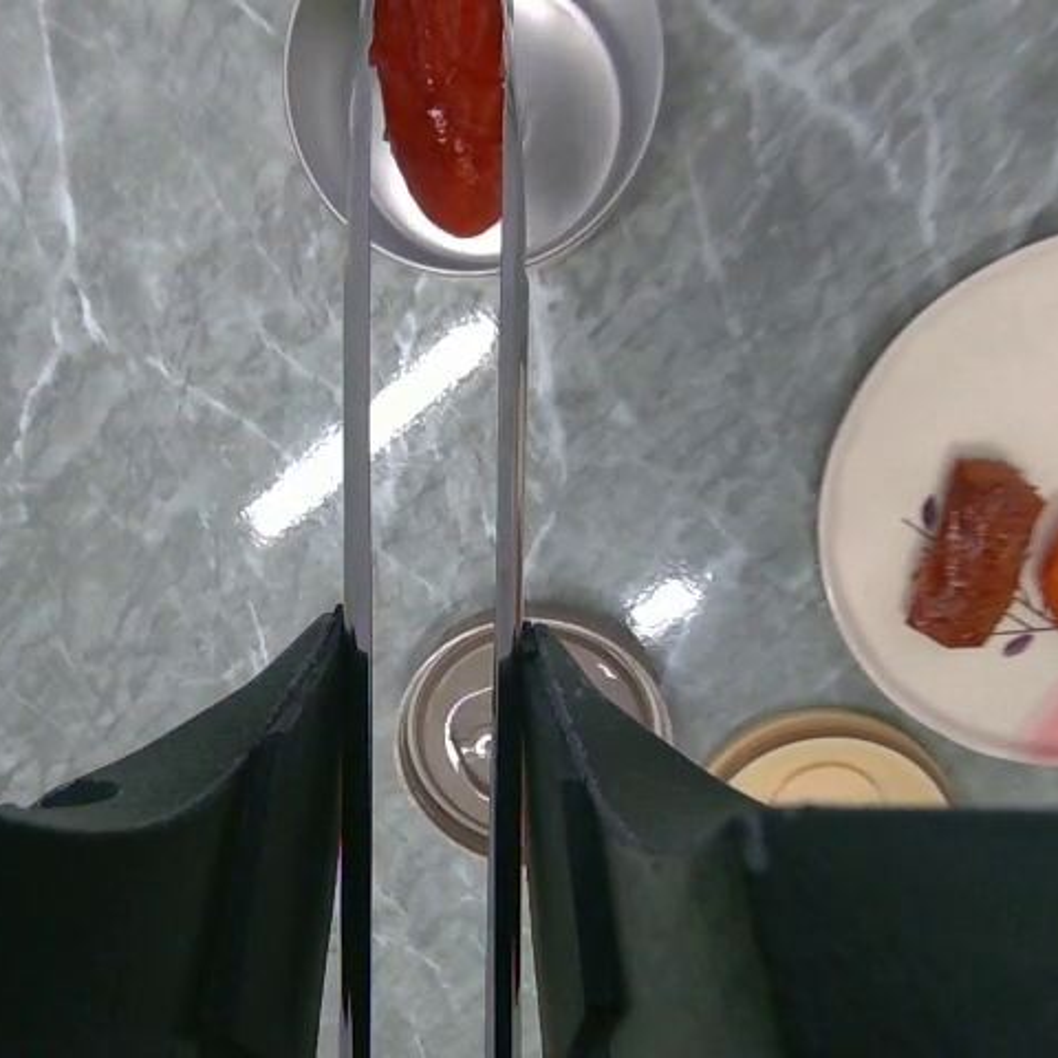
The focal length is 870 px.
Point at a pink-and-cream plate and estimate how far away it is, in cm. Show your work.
Position in the image: (1043, 364)
Edges: (1000, 263), (1000, 754)
Apparent size = 754 − 263 = 491 px
Actual size ≈ 19.4 cm
Depth = focal length × actual size ÷ apparent size = 870 × 19.4 ÷ 491 = 34.4 cm
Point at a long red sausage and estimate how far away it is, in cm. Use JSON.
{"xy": [437, 49], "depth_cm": 13.8}
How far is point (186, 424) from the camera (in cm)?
35.9
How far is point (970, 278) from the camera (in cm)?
30.8
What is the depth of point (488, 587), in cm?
36.5
